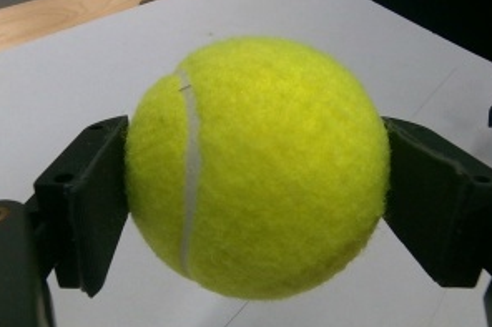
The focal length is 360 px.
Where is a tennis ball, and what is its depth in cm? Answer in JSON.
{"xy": [256, 140], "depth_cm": 7.7}
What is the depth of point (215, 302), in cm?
21.1
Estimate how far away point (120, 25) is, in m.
0.379
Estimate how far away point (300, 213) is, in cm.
7.9
